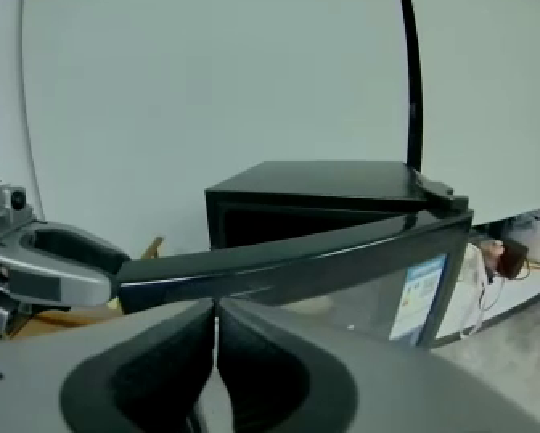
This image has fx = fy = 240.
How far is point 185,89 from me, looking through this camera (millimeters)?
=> approximately 798 millimeters
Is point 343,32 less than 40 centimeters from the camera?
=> no
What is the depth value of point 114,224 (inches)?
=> approximately 38 inches
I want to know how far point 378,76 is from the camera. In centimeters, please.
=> approximately 89 centimeters
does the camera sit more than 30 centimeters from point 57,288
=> no
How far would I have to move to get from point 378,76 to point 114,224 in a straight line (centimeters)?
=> approximately 131 centimeters
